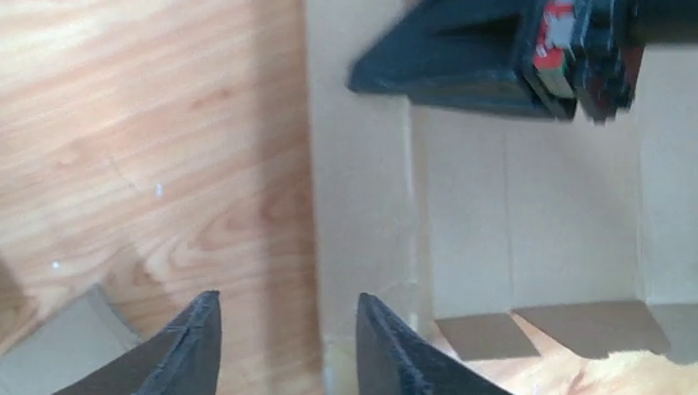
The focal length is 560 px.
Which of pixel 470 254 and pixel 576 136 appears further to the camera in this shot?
pixel 576 136

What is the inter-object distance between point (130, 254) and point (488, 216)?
0.665 ft

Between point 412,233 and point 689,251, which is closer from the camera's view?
point 412,233

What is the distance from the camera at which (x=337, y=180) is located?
0.251 meters

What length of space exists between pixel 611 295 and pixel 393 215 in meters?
0.185

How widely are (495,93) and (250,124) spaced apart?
0.140m

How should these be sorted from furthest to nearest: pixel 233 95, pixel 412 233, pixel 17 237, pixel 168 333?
pixel 233 95 → pixel 17 237 → pixel 412 233 → pixel 168 333

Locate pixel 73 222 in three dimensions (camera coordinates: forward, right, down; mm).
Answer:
(274, -142, 12)

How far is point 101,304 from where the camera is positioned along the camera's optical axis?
26.6cm

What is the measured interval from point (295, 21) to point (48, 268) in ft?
0.615

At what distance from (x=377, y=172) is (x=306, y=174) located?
0.239 ft

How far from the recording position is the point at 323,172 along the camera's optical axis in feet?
0.830

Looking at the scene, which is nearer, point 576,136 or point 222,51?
point 222,51

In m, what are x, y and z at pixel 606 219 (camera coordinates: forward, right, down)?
(0.355, 0.155, 0.014)

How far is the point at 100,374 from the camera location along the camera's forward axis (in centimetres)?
8.6

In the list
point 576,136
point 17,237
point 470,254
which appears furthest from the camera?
point 576,136

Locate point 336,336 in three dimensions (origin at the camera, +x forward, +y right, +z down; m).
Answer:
(0.245, -0.006, 0.061)

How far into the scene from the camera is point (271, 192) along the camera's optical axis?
303 millimetres

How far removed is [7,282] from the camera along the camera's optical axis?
26.2 centimetres

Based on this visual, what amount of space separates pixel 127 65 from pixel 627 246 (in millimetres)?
310

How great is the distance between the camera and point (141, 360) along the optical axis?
9.2cm

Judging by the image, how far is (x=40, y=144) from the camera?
0.274 m

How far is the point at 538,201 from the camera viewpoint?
345 millimetres
